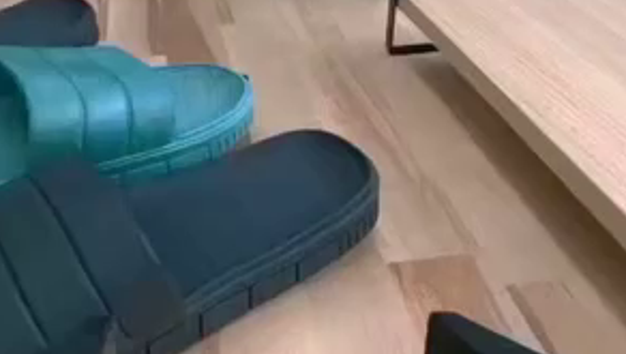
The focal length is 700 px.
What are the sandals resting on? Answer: a wood-patterned floor
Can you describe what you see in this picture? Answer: Dark and teal slide sandals sit on a wood-patterned floor, near a low piece of furniture with a pale wooden top and a dark metal leg.
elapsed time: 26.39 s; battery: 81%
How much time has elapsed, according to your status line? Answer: The elapsed time is 26.39 s.
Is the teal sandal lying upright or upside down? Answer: upright, sole down
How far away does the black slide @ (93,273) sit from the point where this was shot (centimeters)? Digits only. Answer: 22.4
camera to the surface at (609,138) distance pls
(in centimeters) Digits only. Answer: 32.0
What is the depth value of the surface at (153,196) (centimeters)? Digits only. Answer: 29.8
